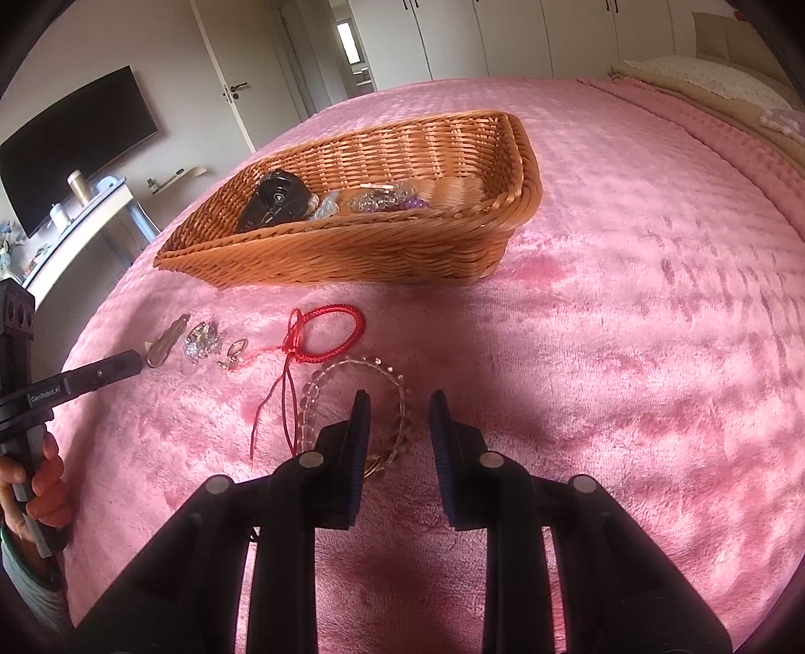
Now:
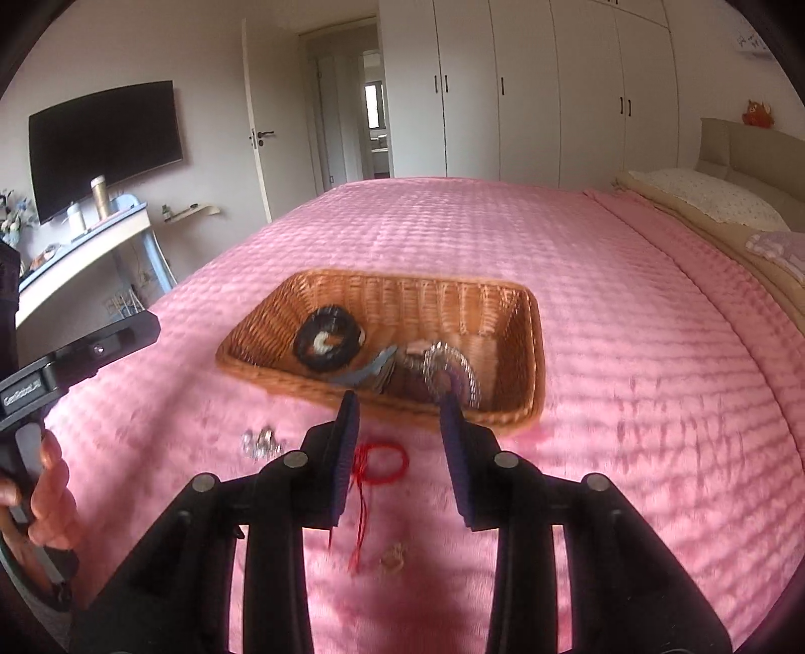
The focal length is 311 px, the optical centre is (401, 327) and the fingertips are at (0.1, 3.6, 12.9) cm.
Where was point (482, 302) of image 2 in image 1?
[455, 138]
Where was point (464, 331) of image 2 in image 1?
[440, 174]
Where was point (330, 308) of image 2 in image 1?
[273, 173]
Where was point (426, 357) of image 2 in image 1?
[390, 193]
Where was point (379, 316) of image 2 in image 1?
[339, 181]
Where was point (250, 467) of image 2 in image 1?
[191, 372]
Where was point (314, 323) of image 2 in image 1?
[259, 197]
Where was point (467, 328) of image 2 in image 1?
[443, 171]
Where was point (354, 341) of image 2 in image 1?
[303, 204]
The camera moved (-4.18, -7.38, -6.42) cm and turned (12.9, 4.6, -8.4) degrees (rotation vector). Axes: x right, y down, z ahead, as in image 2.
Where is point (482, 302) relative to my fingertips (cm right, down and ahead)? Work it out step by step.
In image 1: (455, 138)
Lens distortion: too large to triangulate
Estimated depth ≈ 33.3 cm
Right of the camera ≈ 8.9 cm
Down from the camera ≈ -2.7 cm
From the fingertips = (right, down, depth) − fingertips = (8.9, -2.7, 33.3) − (0.1, 3.6, 12.9) = (8.8, -6.3, 20.4) cm
Between the fingers? no
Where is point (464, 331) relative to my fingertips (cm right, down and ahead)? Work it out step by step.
In image 1: (440, 174)
Lens distortion: too large to triangulate
Estimated depth ≈ 34.5 cm
Right of the camera = (x − centre x) × depth / focal length = (464 − 401) × 34.5 / 311 = 7.0 cm
Down from the camera = (y − centre y) × depth / focal length = (331 − 327) × 34.5 / 311 = 0.4 cm
From the fingertips = (right, down, depth) − fingertips = (7.0, 0.4, 34.5) − (0.1, 3.6, 12.9) = (6.9, -3.2, 21.6) cm
Between the fingers? no
